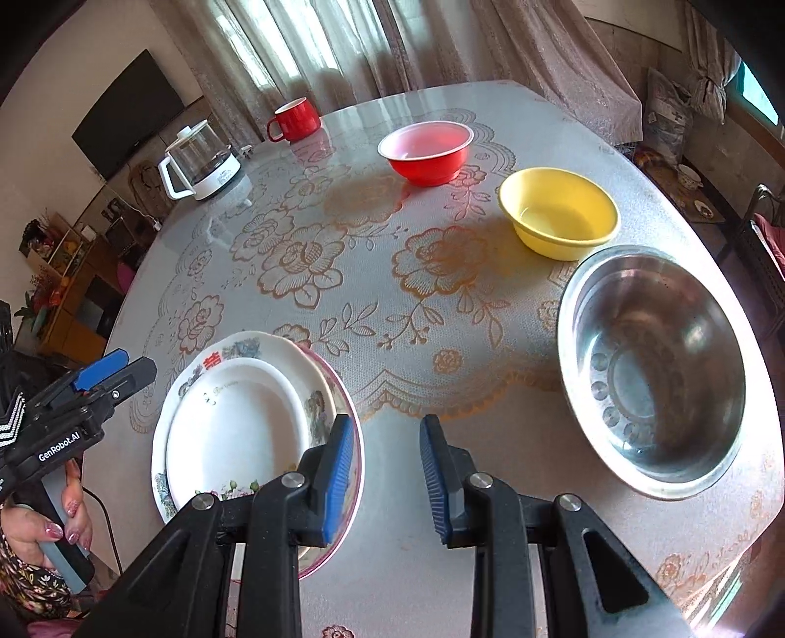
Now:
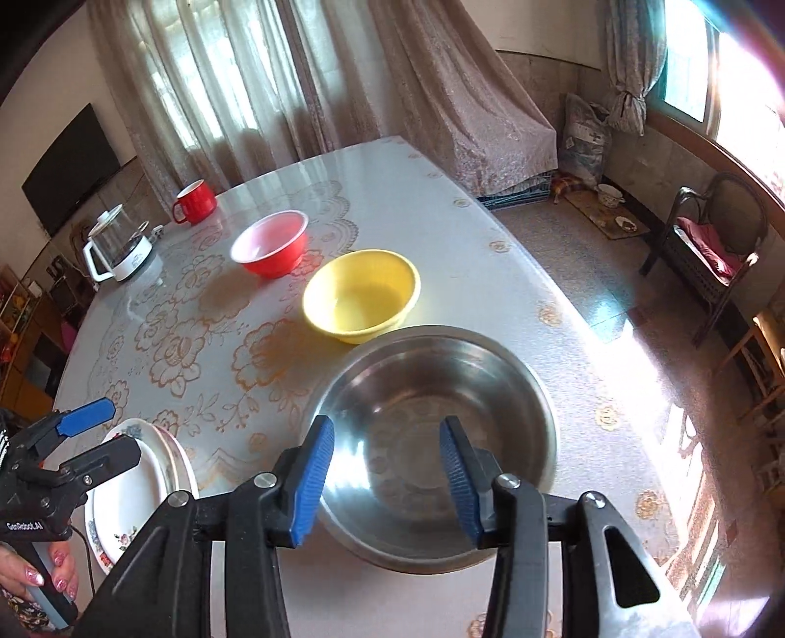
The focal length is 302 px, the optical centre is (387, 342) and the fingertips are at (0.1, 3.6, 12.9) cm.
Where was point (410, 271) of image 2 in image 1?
[605, 196]
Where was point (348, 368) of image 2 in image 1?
[591, 274]
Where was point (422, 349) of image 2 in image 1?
[646, 270]
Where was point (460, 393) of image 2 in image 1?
[665, 327]
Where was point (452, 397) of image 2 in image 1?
[657, 329]
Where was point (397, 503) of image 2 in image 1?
[619, 431]
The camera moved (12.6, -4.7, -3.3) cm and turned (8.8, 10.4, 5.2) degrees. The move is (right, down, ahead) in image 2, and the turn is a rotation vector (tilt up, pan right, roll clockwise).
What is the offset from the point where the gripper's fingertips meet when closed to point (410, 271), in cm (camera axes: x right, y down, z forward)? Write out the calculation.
Match in image 1: (605, 196)
Lens distortion: too large to triangulate
Depth ~ 28.5 cm
Right of the camera ~ 2.2 cm
Down from the camera ~ -6.9 cm
Offset = (right, down, depth) - fingertips = (2.2, -6.9, 28.5) - (0.1, 3.6, 12.9) = (2.1, -10.5, 15.6) cm
Would the fingertips close on that exact spot? no
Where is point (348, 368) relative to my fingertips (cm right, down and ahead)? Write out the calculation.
Match in image 1: (591, 274)
Lens distortion: too large to triangulate
Depth ~ 22.0 cm
Right of the camera = (x - centre x) * depth / focal length = (348 - 387) * 22.0 / 302 = -2.8 cm
Down from the camera = (y - centre y) * depth / focal length = (368 - 342) * 22.0 / 302 = 1.9 cm
Offset = (right, down, depth) - fingertips = (-2.8, 1.9, 22.0) - (0.1, 3.6, 12.9) = (-2.9, -1.7, 9.1) cm
Would the fingertips close on that exact spot? no
